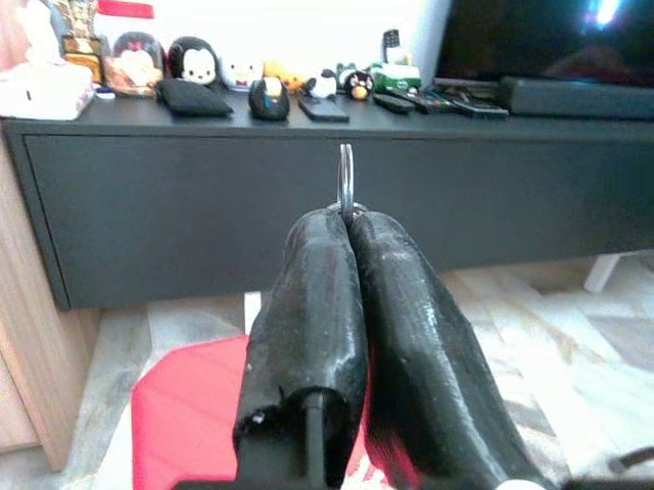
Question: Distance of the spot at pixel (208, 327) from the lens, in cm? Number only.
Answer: 105.8

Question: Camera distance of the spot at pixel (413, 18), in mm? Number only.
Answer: 1071

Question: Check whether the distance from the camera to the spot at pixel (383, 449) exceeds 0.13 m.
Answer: No.

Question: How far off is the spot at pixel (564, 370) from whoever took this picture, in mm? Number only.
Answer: 1045

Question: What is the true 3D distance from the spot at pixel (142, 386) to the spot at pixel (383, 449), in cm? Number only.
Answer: 36.4

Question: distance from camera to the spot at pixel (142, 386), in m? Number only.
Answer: 0.368

